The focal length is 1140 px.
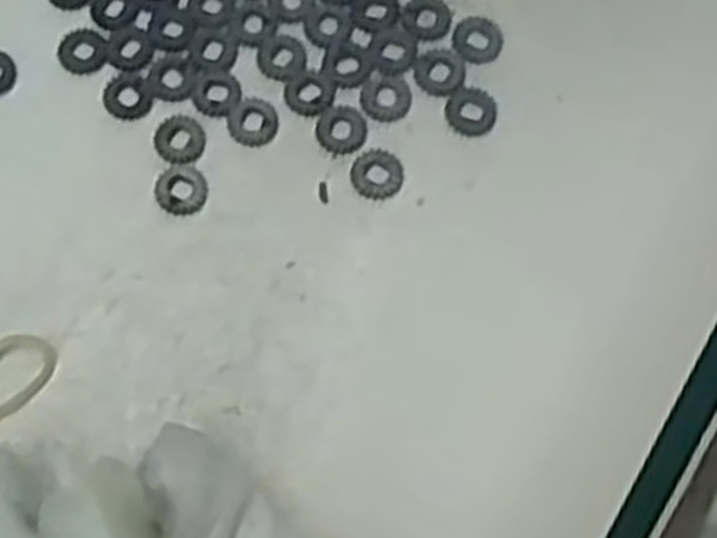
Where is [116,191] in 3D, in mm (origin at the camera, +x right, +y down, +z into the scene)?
(-50, -16, 234)

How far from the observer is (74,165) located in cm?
23.4

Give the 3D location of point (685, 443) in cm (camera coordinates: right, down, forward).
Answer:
(6.3, 3.3, 23.3)

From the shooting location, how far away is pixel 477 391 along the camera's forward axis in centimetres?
23.0

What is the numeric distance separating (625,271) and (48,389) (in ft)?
0.386

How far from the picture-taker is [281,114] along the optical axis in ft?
0.787

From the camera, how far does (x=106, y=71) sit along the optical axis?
9.42 inches

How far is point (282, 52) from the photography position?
0.243 metres

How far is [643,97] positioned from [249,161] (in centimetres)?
8.5

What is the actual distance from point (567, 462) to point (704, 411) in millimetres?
30

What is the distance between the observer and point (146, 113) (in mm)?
238

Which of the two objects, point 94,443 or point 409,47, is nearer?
point 94,443

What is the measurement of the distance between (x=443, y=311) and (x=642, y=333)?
0.040m

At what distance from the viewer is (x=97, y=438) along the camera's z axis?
222 mm

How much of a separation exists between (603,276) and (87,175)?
10.8cm

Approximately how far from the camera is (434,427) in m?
0.226

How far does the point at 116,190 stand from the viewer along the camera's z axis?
23.4cm

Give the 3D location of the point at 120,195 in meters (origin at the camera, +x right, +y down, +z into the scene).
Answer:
(-0.049, -0.015, 0.233)

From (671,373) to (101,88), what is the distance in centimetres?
13.0
